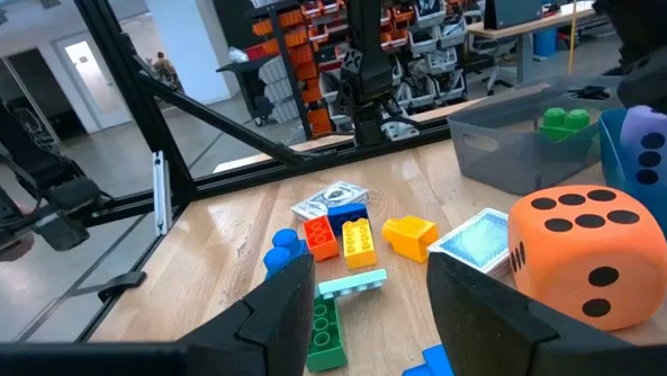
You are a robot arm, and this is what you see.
- Is the green brick at <326, 352> to the gripper's left or to its right? Format: JSON
- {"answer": "left"}
- Work out how far the green brick at <326, 352> is from the camera's viewpoint. In cm, please. Format: JSON
- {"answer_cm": 27.4}
- Measured only along the gripper's pointing direction, how far away from the fingertips is the big orange spotted die? In cm, please. Format: JSON
- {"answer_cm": 10.9}
- For alignment with the big orange spotted die, would you move the gripper left or right? Format: JSON
- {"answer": "right"}
- Gripper-frame vertical error to the green brick at <326, 352>? In cm, please. Format: JSON Positive means down.
- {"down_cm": 14.5}
